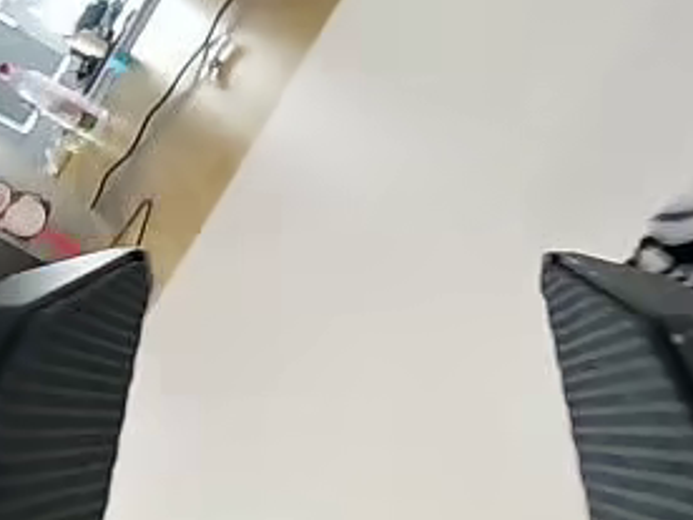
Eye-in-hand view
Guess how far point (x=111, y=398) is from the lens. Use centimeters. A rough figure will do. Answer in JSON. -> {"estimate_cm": 9}
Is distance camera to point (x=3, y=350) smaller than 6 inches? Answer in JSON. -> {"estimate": true}
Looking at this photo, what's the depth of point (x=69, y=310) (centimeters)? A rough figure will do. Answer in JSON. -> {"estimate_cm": 8}
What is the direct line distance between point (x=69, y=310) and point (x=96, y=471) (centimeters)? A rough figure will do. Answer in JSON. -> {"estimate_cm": 2}
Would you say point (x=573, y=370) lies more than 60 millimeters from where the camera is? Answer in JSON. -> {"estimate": true}
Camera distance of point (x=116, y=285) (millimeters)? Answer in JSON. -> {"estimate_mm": 91}
